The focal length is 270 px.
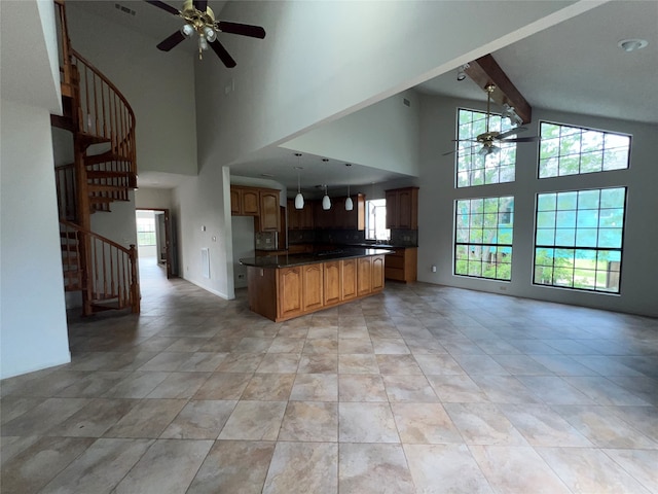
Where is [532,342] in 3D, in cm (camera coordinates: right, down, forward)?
(250, 117, 338)

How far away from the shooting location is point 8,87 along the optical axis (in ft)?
8.04

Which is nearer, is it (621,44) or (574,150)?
(621,44)

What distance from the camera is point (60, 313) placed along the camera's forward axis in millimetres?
2934

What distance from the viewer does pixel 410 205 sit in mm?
7023

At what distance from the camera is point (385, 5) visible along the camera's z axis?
2344 millimetres

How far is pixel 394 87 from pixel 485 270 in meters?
5.14

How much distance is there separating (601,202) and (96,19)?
960 centimetres

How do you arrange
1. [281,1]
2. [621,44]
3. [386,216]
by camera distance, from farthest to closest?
[386,216] → [281,1] → [621,44]

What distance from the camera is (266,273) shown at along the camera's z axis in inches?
168

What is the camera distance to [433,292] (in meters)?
5.95

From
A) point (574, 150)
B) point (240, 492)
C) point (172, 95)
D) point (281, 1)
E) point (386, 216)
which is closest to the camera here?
point (240, 492)

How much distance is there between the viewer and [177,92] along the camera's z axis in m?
5.93

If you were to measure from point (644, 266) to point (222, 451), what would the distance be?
6.07 meters

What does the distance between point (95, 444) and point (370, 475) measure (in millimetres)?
1811

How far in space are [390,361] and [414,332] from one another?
3.11 ft

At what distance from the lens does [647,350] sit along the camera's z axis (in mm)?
3115

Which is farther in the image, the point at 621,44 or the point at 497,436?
the point at 621,44

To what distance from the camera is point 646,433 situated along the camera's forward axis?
6.21 feet

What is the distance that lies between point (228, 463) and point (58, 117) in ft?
16.8

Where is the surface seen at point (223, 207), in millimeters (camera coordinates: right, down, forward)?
(-2031, -763, 5297)

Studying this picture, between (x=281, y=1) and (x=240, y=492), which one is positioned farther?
(x=281, y=1)

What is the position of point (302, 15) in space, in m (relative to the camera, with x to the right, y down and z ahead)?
(-0.32, -2.84, 3.38)
